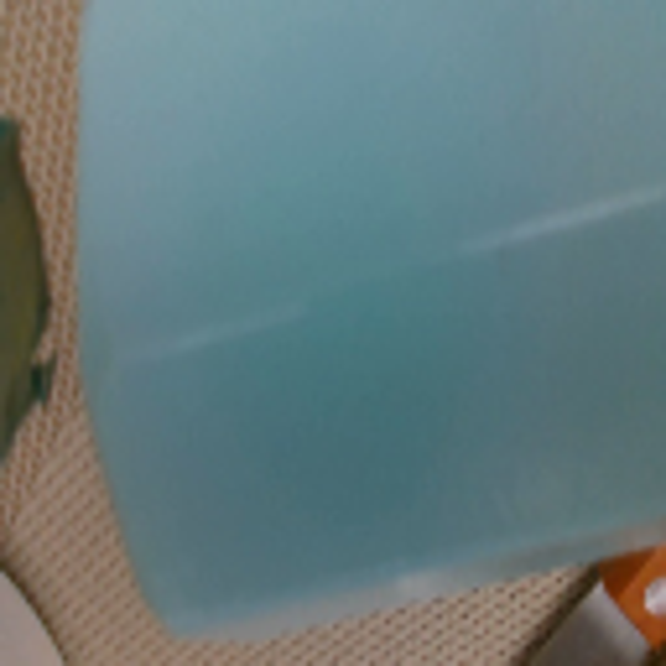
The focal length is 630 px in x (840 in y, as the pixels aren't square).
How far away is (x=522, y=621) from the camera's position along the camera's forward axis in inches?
5.05

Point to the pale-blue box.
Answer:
(340, 288)
